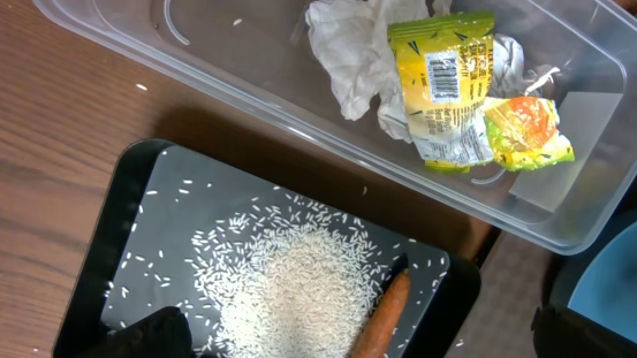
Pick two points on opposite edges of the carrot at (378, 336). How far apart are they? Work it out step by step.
Physical span ~ 2.4 cm
Edge pixels: (363, 330), (390, 341)
Span in the image = sqrt((390 - 363)**2 + (341 - 330)**2) = 29 px
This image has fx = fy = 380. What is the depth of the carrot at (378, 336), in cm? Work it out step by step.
Distance = focal length * physical span / span in the image = 380 * 2.4 / 29 = 31.4 cm
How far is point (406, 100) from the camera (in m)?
0.233
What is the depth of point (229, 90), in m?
0.179
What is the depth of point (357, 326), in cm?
32.5
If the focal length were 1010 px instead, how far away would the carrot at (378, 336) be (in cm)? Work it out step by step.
Distance = focal length * physical span / span in the image = 1010 * 2.4 / 29 = 83.6 cm
